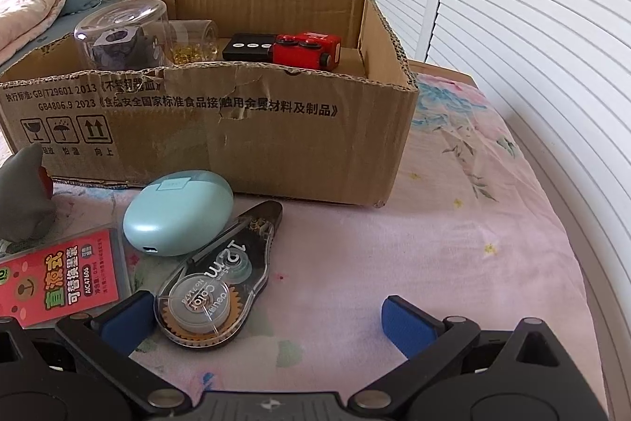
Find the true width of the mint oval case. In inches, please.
2.1
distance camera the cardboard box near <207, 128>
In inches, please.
6.4
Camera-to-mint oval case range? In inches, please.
5.8
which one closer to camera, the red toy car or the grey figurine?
grey figurine
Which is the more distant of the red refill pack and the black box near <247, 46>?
black box
